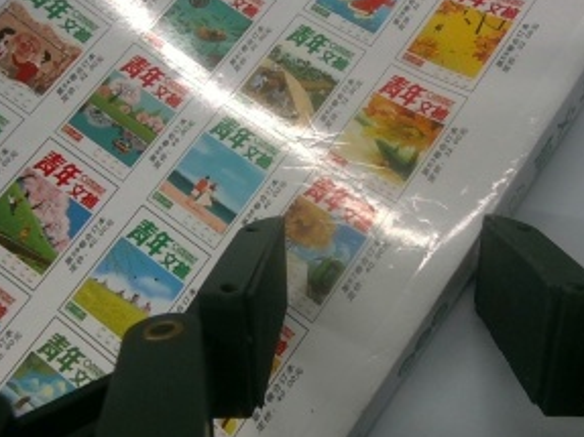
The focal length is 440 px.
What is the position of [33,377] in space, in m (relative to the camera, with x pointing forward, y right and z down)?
(0.111, -0.060, 0.037)

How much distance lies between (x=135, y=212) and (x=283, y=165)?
0.041 m

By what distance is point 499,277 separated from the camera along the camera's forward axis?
0.078 metres

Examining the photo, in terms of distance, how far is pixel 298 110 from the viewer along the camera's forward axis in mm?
114

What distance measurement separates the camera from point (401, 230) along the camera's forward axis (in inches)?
3.71

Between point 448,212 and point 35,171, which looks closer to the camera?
point 448,212

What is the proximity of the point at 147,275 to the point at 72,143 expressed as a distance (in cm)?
4.9

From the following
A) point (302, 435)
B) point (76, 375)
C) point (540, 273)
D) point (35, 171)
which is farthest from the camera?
point (35, 171)

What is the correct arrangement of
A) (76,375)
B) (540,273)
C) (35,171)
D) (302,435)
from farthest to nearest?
(35,171) → (76,375) → (302,435) → (540,273)

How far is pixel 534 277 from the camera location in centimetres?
6.6

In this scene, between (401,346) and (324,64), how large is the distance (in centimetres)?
7.5

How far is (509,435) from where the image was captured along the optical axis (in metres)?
0.090

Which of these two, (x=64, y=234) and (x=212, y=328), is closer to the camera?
(x=212, y=328)

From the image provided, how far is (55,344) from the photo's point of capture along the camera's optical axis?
112mm

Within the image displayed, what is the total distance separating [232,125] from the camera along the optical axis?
119mm

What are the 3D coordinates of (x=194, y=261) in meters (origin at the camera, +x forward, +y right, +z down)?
(0.107, -0.022, 0.010)

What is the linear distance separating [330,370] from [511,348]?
0.035 metres

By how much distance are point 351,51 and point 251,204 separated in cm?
4.8

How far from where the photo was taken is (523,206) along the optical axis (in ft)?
0.308

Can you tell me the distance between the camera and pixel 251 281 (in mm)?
72

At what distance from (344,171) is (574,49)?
5.9cm

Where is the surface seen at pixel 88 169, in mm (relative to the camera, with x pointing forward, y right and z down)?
(128, -55, -13)
